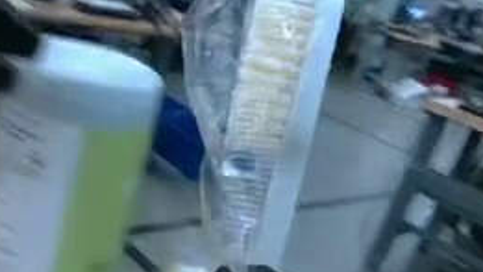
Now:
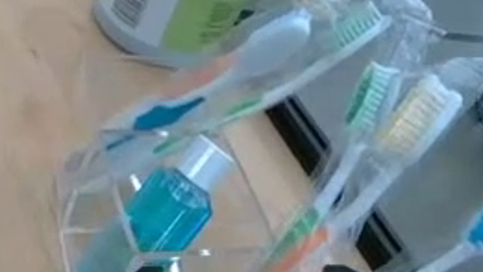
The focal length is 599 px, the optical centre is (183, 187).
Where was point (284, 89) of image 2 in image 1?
out of view
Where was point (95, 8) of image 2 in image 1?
out of view
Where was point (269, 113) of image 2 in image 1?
out of view
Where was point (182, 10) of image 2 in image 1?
out of view
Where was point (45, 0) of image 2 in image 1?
out of view
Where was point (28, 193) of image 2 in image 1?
out of view
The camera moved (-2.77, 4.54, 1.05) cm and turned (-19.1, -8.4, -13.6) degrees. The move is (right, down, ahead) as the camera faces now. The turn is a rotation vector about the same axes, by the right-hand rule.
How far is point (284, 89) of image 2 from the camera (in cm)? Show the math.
In image 1: out of view, so can't triangulate
Depth by eye ~ 28.3 cm
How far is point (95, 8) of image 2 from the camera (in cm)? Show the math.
In image 1: out of view, so can't triangulate
Depth by eye ~ 45.7 cm
